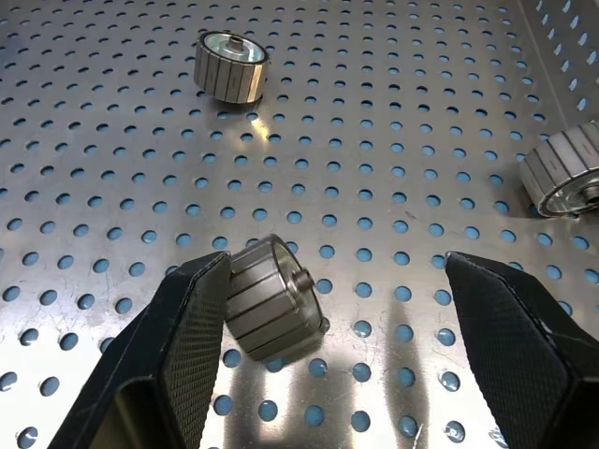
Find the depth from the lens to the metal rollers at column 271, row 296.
11.3 centimeters.

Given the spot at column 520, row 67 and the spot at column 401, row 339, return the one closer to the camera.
The spot at column 401, row 339.

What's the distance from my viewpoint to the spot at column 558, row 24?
22.0 centimeters.

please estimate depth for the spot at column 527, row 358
6.6 centimeters.

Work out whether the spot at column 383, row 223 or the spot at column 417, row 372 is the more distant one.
The spot at column 383, row 223.

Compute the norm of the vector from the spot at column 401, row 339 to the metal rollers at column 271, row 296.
5.5 centimeters.

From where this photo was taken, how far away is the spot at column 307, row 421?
12.1 centimeters.

